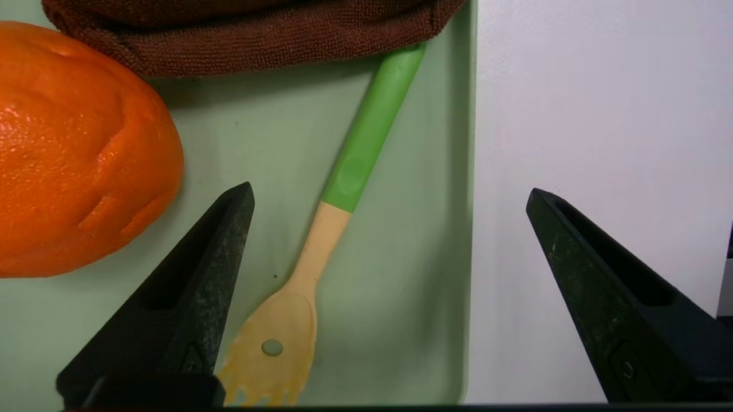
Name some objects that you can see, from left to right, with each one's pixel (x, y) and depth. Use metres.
1. orange fruit: [91, 155], 0.095 m
2. brown towel: [151, 38], 0.114 m
3. light green tray: [393, 296], 0.174 m

